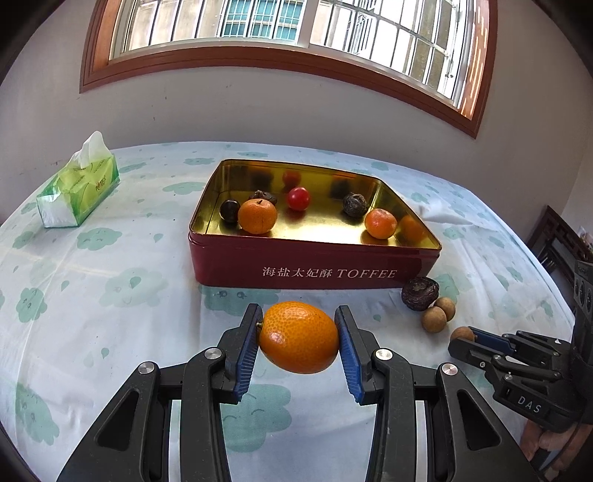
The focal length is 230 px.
Quick check: how far is pixel column 119, row 204 from the orange kumquat at column 298, row 336? (in centimeters)
31
What is the distance between the camera and pixel column 368, row 73? (in centimeters)
51
Which has the lower depth value, the orange kumquat at column 298, row 336 or the red cherry tomato at column 298, row 198?
orange kumquat
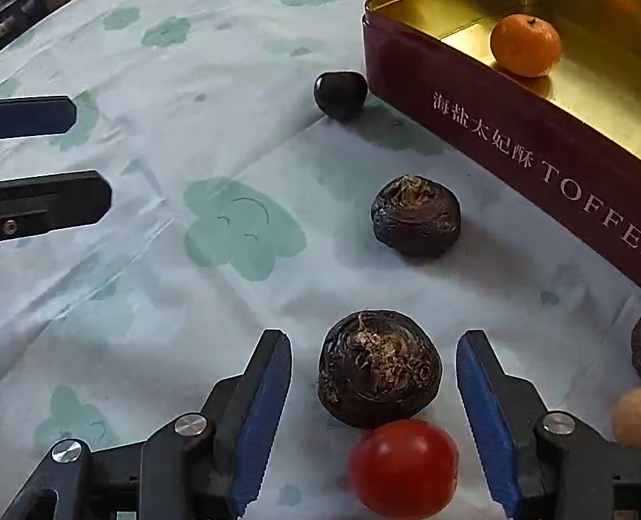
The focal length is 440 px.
Quick check: how far is the red toffee tin at column 551, row 173 from the red tomato at column 403, row 469? (in centimeters)
12
What is the distance between the camera and the red toffee tin at column 551, row 173? (in centimeters)
15
Which has the lower depth value, pixel column 296, row 196 or the dark wrinkled fruit at column 379, row 366?
dark wrinkled fruit at column 379, row 366
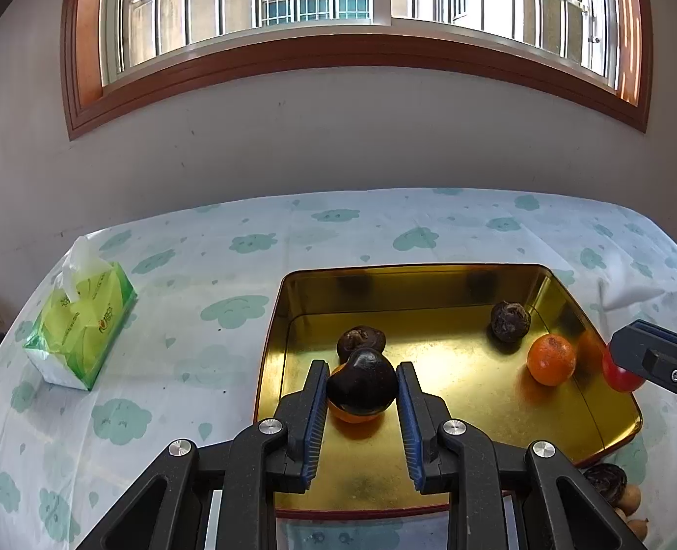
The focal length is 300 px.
Quick check: how far is the tin at column 271, row 345 from the smooth dark fruit at column 362, row 387? (in centimeters)
10
What is the distance between the camera and the tin at column 271, row 345? (in centimeters)
19
Which has the lower depth value, the smooth dark fruit at column 362, row 387 or the orange at column 552, row 359?
smooth dark fruit
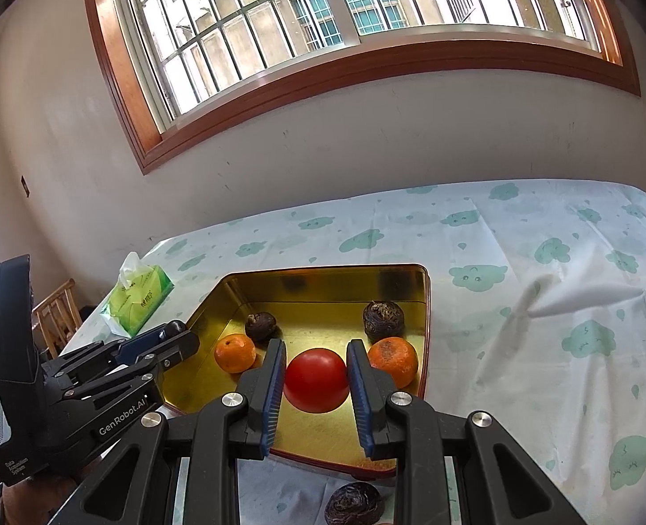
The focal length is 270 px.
Quick check: how far is the cloth at column 538, row 313 from pixel column 486, row 175? (in centimeters)
43
What is the distance between the camera and the cloth at column 538, row 313? (in centimeters)
19
Which has the lower depth value, pixel column 315, row 264 or the red tomato at column 315, row 380?
red tomato at column 315, row 380
